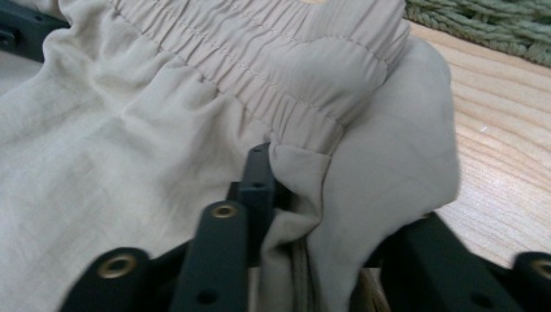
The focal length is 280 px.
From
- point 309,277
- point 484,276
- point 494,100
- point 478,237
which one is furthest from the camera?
point 494,100

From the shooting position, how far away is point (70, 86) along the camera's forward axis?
0.13 m

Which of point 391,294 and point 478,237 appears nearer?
point 391,294

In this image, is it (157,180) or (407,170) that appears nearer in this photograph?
(407,170)

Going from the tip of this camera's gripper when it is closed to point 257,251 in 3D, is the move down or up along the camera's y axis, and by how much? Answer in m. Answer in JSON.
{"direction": "down", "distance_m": 0.019}

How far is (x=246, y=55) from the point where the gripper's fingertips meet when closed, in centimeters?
5.1

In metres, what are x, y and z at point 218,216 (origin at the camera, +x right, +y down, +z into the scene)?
(-0.014, 0.015, 0.070)

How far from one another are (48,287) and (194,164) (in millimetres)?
57

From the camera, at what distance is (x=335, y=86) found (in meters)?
0.08

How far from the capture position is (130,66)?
0.416 ft

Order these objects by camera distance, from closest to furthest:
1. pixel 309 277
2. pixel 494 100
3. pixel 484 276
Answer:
pixel 484 276, pixel 309 277, pixel 494 100

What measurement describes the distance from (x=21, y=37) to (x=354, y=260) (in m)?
0.15

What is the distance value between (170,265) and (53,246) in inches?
2.10

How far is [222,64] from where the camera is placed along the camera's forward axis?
118 mm

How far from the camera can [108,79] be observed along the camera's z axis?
12.6 cm

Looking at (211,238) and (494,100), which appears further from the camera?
(494,100)

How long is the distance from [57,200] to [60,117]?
0.04 m

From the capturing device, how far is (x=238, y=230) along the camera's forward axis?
65 millimetres

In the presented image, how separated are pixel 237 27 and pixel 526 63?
13.3 centimetres

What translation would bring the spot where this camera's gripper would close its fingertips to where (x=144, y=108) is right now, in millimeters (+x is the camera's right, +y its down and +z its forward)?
(-62, -26, 2)

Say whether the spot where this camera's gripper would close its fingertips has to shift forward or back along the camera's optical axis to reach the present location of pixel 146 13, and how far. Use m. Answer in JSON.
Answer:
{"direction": "forward", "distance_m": 0.020}

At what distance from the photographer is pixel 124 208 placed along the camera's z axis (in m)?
0.09

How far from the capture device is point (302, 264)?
7.9cm

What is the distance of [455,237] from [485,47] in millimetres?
117

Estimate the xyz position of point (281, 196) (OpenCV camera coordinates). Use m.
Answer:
(0.002, 0.013, 0.087)

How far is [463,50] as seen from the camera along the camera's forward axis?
136mm

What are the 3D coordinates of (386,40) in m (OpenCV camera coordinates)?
(0.033, -0.034, 0.083)
